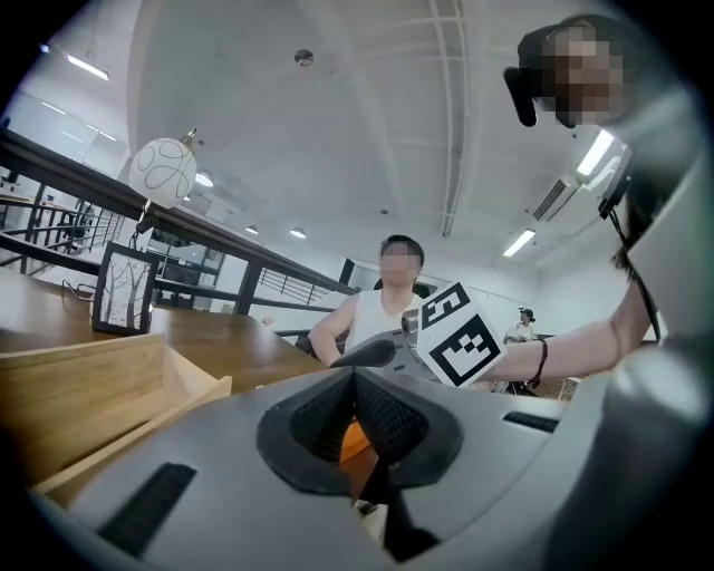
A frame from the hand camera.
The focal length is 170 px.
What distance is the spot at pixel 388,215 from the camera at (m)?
3.893 meters
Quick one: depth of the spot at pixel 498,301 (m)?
3.472 meters
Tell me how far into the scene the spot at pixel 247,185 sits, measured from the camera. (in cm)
400.0 centimeters
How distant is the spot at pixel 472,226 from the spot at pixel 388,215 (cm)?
195.7 centimeters
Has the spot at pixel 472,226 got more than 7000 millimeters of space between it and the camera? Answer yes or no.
no
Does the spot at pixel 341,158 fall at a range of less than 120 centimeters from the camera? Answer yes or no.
no
